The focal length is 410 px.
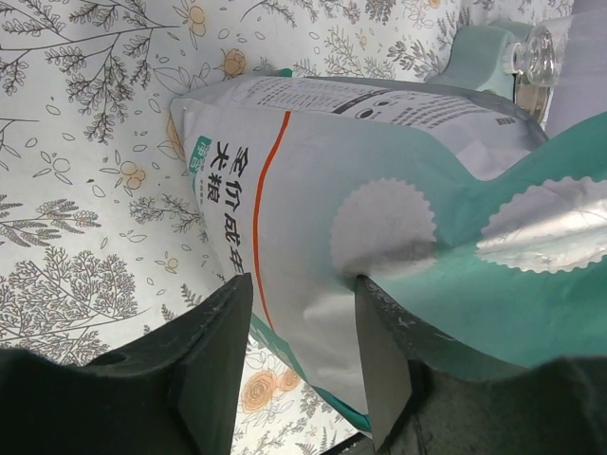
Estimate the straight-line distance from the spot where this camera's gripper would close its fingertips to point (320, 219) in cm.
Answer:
2.4

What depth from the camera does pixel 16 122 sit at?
0.208 meters

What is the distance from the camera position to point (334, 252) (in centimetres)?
14.7

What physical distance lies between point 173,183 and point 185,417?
22.7 cm

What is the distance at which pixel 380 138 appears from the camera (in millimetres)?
145

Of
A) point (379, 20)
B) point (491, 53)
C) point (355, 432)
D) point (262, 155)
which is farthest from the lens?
point (355, 432)

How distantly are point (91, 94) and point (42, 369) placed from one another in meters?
0.233

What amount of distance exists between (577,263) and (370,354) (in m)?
0.070

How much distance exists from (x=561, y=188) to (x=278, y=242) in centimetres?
9.8

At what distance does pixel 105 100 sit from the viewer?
0.235 m

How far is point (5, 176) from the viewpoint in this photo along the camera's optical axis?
0.686ft

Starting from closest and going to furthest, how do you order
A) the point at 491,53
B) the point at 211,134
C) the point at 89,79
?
the point at 211,134, the point at 89,79, the point at 491,53

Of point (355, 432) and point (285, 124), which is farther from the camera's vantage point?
point (355, 432)

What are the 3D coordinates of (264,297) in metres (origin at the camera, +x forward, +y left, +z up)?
(0.179, 0.017, -0.031)

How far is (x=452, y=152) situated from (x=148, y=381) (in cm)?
11.5

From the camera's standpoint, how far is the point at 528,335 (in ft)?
0.393

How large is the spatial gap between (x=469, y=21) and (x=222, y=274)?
0.430 metres

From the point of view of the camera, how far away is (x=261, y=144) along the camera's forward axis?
0.581ft

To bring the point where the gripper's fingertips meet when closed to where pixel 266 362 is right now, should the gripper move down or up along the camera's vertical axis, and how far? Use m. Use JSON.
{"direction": "down", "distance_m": 0.103}

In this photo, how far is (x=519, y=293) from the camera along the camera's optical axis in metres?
0.119

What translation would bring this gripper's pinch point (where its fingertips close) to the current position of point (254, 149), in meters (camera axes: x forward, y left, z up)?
(0.030, 0.021, 0.054)

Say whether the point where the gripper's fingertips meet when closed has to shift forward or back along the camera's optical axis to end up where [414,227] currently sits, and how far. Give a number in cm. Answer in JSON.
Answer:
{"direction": "back", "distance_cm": 2.3}

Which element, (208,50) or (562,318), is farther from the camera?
(208,50)

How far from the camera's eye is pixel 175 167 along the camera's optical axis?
0.894 ft

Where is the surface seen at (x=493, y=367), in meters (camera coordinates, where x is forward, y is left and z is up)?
(0.067, -0.032, -0.023)

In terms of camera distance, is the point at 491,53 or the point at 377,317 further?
the point at 491,53

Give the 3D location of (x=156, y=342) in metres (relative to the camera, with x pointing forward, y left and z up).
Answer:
(0.083, 0.030, -0.024)
